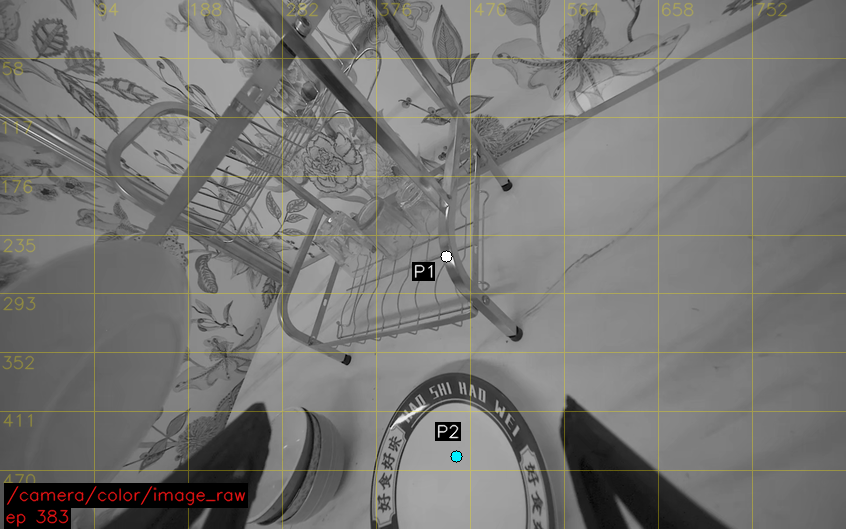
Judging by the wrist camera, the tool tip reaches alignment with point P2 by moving down.
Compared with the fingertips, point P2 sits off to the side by 0.049m to the right.
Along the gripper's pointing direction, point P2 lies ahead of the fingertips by 0.120m.
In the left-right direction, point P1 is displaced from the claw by 0.035m to the right.
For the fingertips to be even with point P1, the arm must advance 0.180m.
